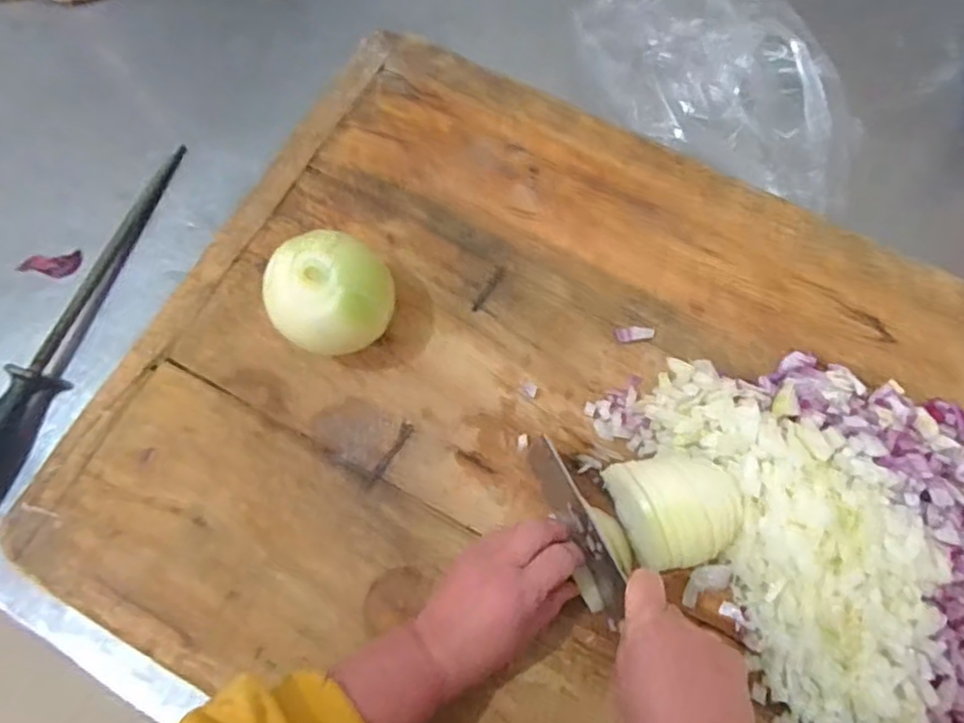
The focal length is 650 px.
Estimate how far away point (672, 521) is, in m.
0.463
